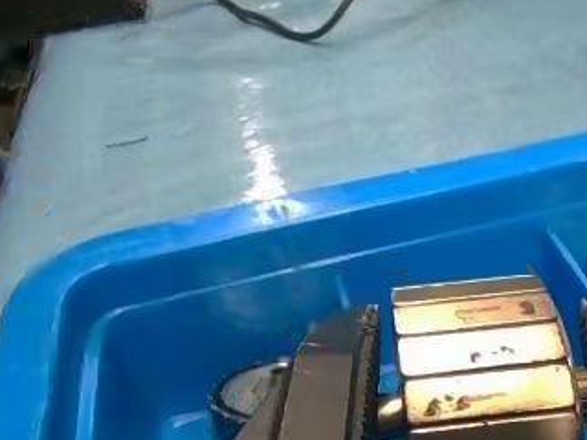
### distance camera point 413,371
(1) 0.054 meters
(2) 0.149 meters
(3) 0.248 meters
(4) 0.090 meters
4

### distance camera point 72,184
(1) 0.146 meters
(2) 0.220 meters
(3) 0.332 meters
3

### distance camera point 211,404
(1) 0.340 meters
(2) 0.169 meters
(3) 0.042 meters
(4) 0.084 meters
2

